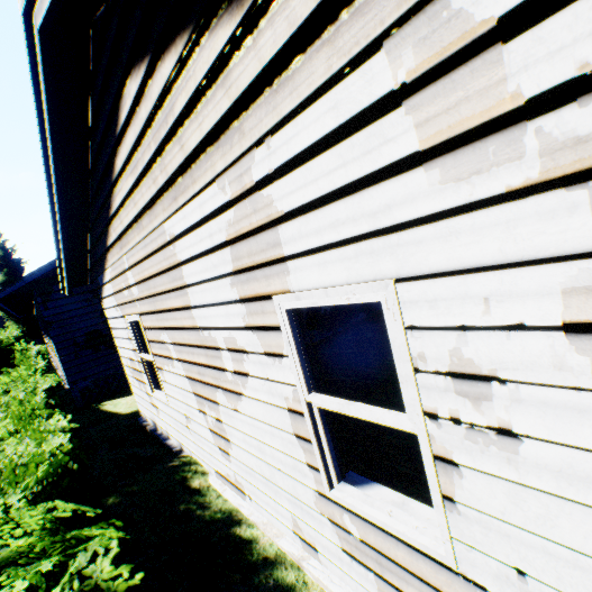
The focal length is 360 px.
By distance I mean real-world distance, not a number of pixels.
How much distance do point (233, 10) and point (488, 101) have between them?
1607 millimetres

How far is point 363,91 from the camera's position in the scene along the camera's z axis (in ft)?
5.26

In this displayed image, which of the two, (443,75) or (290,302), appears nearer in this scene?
(443,75)

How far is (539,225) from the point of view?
4.05ft

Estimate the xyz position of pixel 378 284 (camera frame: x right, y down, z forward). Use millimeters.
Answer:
(396, -49, 1790)

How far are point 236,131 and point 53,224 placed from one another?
554 cm

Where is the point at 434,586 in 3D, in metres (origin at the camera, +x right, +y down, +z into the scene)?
(0.81, 1.72, 2.06)

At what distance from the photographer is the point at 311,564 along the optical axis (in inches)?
123

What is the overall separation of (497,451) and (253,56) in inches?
91.7

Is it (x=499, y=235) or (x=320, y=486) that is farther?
(x=320, y=486)

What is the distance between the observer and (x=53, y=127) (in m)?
4.49

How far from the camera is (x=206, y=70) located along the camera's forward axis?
2.45 meters

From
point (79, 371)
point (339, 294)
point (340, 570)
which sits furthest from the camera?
point (79, 371)

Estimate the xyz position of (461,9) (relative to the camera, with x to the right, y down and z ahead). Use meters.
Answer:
(0.53, -0.93, 1.26)

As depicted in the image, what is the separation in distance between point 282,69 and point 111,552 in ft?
9.27

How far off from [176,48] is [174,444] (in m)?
5.99

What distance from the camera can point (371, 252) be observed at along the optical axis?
1789 mm

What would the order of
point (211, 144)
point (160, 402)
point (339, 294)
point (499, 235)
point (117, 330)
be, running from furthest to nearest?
point (117, 330) → point (160, 402) → point (211, 144) → point (339, 294) → point (499, 235)

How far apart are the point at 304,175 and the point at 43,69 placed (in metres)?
3.74

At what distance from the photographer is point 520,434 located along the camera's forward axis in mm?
1450

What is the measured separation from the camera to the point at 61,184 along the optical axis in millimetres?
5380

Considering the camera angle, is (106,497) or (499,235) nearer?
(499,235)

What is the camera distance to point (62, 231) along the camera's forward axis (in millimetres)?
6375
